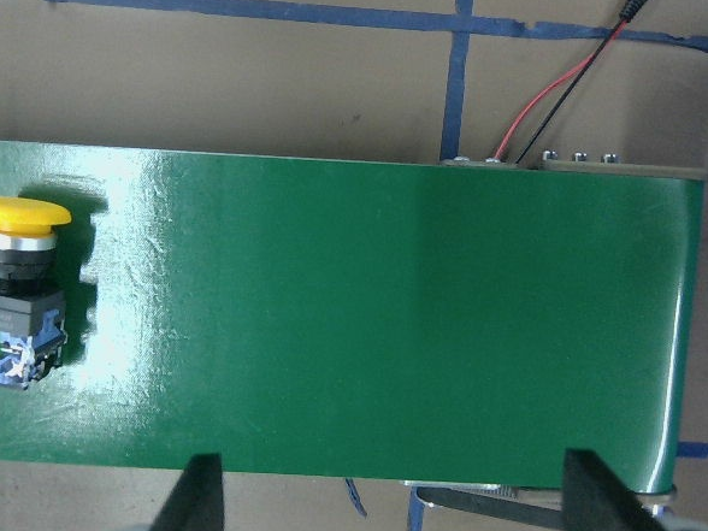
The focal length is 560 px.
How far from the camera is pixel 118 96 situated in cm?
32.0

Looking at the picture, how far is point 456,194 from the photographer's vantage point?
0.257 meters

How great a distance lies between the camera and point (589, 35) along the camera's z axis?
0.319 metres

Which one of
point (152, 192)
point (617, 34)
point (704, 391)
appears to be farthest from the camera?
point (704, 391)

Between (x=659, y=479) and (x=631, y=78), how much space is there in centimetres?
21.7

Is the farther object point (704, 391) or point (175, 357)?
point (704, 391)

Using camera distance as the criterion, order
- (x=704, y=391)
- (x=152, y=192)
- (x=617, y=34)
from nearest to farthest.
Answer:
(x=152, y=192), (x=617, y=34), (x=704, y=391)

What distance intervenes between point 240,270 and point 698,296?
0.882ft

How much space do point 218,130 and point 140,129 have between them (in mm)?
45

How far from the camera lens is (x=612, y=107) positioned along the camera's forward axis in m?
0.323

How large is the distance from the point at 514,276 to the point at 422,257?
4.4 cm

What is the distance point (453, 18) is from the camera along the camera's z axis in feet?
1.043

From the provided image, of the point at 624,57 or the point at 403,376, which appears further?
the point at 624,57

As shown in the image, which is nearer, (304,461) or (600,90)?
(304,461)

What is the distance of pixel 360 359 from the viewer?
0.265m

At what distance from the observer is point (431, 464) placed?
0.878ft

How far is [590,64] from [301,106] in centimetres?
16.6

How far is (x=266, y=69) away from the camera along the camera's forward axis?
31.9cm

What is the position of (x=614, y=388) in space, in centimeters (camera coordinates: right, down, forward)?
(12.3, 5.8, 26.6)

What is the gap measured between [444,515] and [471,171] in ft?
0.710

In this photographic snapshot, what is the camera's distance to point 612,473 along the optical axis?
13.0 cm

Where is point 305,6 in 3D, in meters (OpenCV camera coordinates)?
(-0.028, -0.147, 0.317)

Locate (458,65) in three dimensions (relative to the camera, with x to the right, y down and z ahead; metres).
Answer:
(0.060, -0.114, 0.320)
